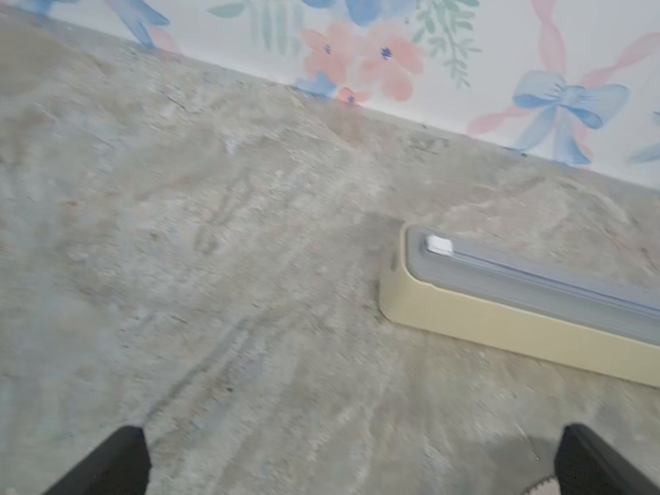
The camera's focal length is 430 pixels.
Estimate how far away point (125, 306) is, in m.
0.287
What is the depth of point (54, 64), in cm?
40.4
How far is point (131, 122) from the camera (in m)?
0.388
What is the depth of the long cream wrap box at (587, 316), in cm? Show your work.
True size ≈ 6.8 cm
Edges: (573, 366), (597, 285)
Size in pixels = √((597 - 573)² + (366 - 285)²) = 84 px
Depth = focal length · true size / size in pixels = 430 · 6.8 / 84 = 34.8 cm
